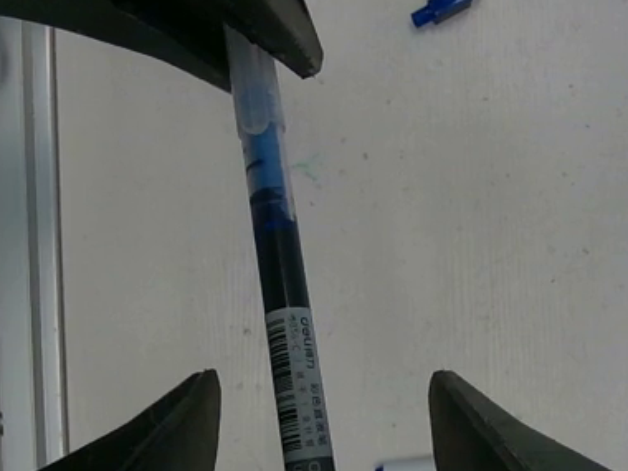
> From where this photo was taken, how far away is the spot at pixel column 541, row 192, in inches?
Approximately 14.2 inches.
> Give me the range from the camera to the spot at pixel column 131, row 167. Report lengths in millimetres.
Approximately 395 millimetres.
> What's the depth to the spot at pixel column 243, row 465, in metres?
Approximately 0.379 metres.
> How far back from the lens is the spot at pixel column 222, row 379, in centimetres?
Approximately 38.3 centimetres.
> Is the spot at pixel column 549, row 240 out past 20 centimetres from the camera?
Yes.
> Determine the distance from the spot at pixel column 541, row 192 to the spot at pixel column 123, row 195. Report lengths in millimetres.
Approximately 244 millimetres.
